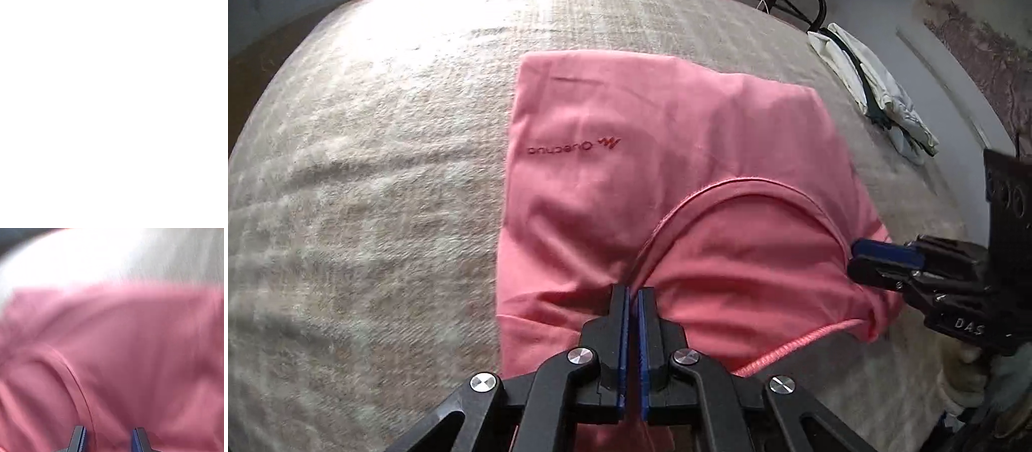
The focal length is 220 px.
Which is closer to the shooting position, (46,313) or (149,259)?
(46,313)

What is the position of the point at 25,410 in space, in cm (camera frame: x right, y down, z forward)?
(-6.6, 5.2, 15.1)

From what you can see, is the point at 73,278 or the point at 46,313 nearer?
the point at 46,313

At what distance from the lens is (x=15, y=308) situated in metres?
0.230

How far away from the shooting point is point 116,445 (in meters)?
0.121

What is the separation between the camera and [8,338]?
0.204 meters

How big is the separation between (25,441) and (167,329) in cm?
12.5

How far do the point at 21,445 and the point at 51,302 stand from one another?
0.127m

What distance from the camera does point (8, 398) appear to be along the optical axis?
0.163 m

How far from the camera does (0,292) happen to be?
1.146 ft

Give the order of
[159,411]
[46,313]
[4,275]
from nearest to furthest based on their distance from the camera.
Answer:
[159,411], [46,313], [4,275]

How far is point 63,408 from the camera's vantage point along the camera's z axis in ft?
0.452

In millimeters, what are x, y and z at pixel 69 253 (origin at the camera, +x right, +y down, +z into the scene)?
(-72, -156, 367)

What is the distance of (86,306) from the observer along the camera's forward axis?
177 mm

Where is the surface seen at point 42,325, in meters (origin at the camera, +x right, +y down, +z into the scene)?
(-0.062, -0.014, 0.191)

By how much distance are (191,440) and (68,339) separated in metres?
0.112

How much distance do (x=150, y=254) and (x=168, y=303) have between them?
0.158 metres

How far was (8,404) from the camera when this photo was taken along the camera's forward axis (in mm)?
158

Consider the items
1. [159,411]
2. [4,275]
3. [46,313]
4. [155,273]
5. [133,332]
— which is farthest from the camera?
[4,275]

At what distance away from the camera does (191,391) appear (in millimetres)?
124

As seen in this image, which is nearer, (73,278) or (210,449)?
(210,449)

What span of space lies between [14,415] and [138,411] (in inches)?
3.74

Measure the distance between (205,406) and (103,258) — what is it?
0.259m
